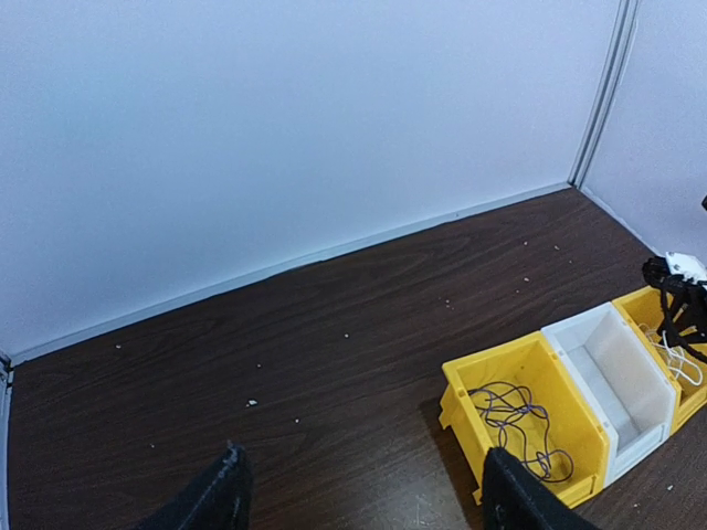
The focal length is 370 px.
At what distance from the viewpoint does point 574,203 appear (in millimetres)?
672

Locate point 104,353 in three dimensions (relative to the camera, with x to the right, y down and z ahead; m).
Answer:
(-0.347, 0.104, 0.410)

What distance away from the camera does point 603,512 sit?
0.281m

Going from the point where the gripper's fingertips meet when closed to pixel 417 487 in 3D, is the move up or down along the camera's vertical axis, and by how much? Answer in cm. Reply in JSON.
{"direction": "down", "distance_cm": 15.3}

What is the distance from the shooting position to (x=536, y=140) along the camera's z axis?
620 millimetres

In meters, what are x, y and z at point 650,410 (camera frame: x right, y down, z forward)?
(0.332, 0.155, 0.323)

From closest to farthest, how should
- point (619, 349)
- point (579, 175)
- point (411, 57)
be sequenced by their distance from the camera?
point (619, 349), point (411, 57), point (579, 175)

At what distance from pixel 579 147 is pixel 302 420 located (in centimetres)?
76.7

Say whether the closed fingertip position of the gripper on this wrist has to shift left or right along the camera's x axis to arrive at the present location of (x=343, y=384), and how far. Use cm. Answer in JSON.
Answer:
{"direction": "left", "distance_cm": 2.3}

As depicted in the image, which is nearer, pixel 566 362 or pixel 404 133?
pixel 566 362

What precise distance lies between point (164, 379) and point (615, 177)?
89.7cm

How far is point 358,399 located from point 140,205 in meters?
0.340

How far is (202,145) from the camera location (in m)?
0.379

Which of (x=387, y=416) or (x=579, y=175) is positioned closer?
(x=387, y=416)

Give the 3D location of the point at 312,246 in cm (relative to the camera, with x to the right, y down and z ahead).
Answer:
(-7.7, -4.4, 55.6)

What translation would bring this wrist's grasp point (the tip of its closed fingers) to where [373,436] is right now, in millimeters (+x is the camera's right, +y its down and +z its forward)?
(10, 112, 265)

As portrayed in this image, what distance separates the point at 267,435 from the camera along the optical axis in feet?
1.167

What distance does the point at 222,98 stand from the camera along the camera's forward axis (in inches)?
13.94

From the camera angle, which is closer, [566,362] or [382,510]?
[382,510]

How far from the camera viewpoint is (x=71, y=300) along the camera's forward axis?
0.409 meters

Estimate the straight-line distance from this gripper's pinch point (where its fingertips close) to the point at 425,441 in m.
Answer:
0.294

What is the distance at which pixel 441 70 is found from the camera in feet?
1.460

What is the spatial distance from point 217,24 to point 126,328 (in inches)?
15.72

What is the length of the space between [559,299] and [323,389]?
356 mm

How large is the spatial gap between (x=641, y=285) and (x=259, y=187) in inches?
24.49

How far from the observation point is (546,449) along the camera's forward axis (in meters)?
0.336

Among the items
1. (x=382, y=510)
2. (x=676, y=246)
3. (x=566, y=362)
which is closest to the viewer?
(x=382, y=510)
